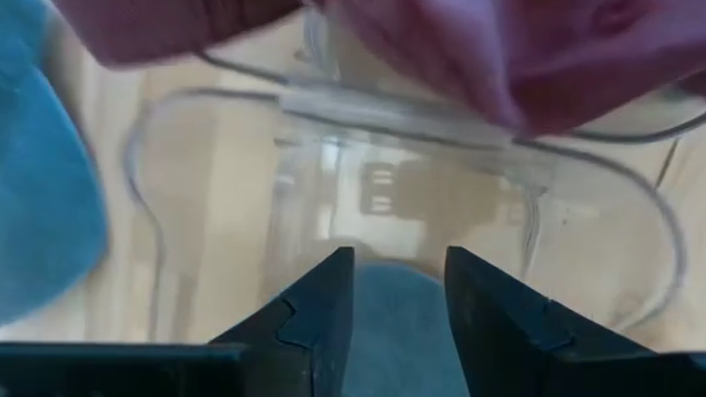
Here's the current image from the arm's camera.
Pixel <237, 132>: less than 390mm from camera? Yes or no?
Yes.
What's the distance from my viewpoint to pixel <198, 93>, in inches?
9in.
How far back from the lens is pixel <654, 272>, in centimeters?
20cm.
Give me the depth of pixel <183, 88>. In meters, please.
0.24m.
